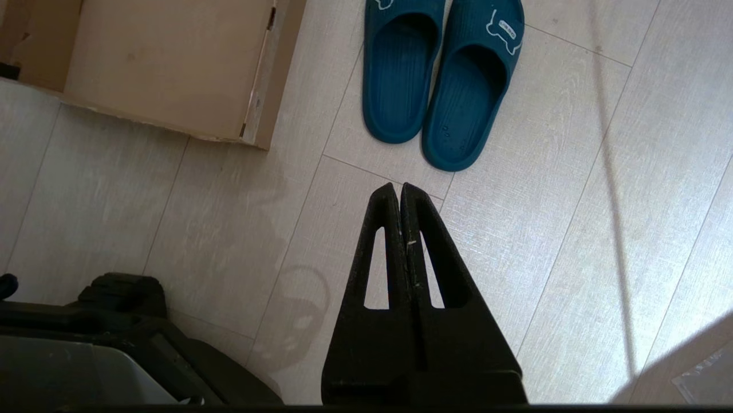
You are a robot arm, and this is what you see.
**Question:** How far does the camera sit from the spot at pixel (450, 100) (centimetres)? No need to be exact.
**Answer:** 59 centimetres

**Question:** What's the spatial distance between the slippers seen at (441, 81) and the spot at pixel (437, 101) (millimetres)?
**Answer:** 31 millimetres

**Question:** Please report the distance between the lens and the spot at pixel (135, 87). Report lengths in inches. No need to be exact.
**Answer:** 23 inches

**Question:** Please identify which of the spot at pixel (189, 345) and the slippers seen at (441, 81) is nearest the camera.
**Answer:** the spot at pixel (189, 345)

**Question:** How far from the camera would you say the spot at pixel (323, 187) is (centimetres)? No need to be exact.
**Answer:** 61 centimetres

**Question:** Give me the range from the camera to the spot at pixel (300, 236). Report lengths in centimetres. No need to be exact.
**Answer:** 61 centimetres

